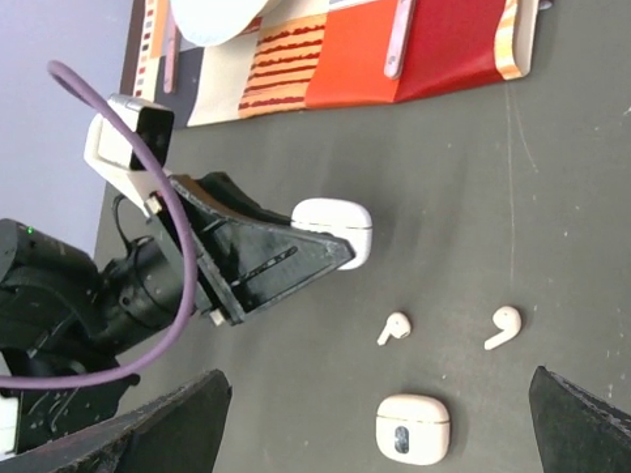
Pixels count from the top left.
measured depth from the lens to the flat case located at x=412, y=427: 0.335 m
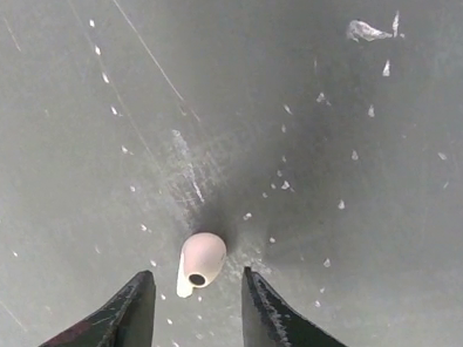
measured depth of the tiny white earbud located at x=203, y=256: 0.154 m
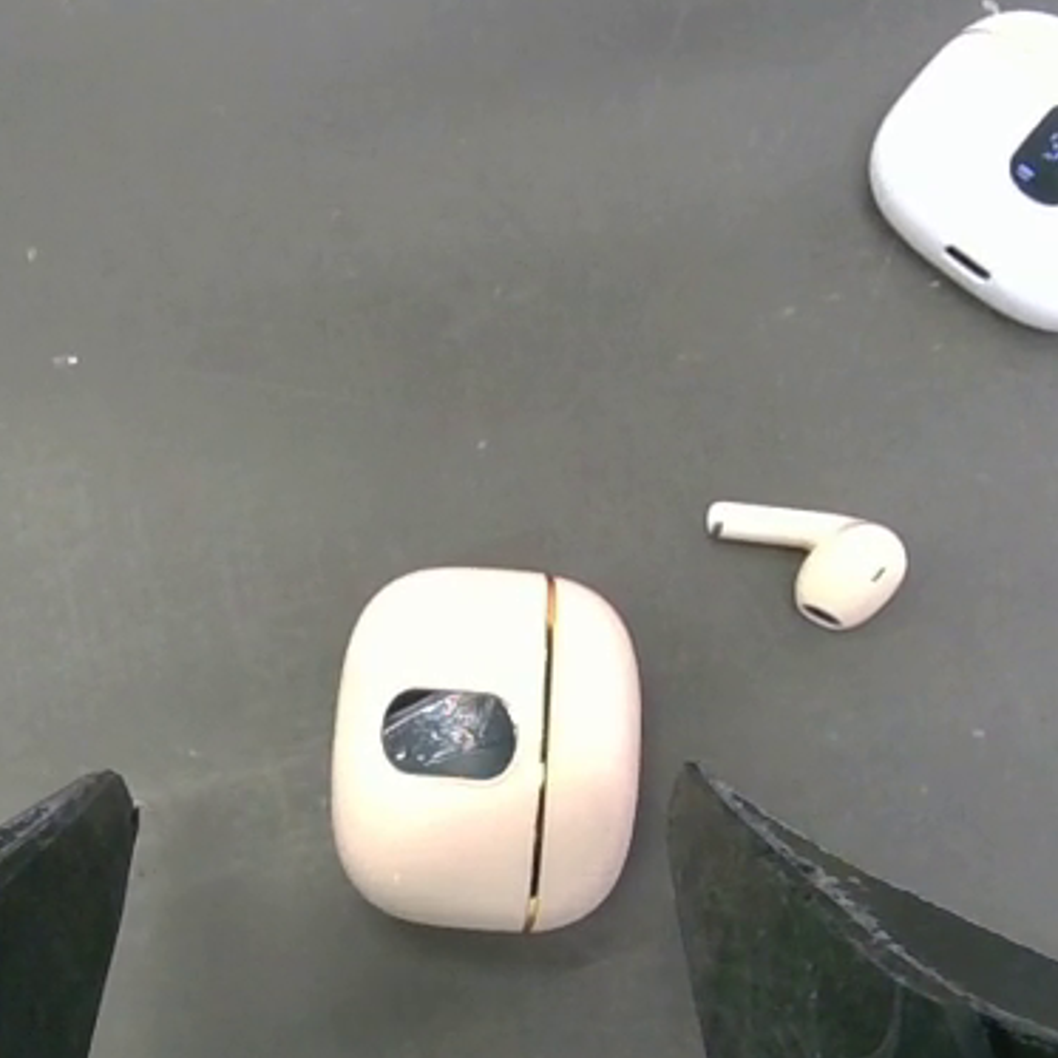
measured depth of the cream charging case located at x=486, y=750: 0.156 m
